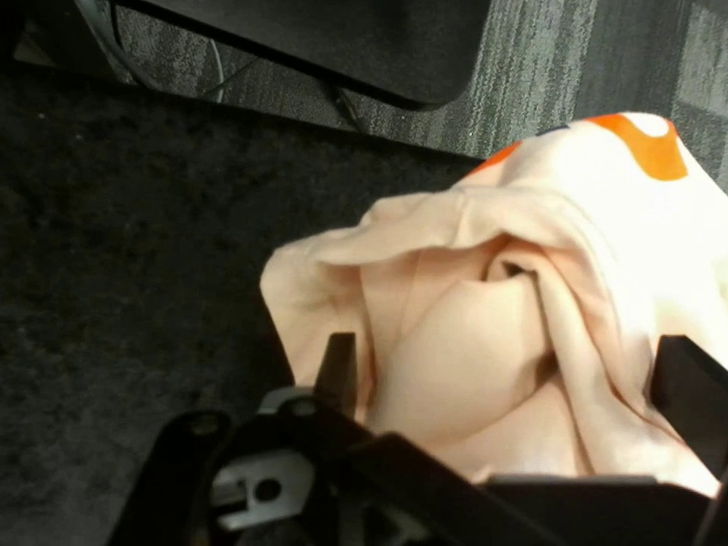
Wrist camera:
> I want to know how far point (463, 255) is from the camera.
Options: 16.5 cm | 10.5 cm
16.5 cm
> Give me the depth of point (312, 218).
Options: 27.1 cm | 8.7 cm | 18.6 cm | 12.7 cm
18.6 cm
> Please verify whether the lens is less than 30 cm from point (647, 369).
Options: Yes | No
Yes
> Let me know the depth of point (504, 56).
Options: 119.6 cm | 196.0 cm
119.6 cm
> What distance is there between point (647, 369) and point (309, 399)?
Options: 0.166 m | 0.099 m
0.099 m
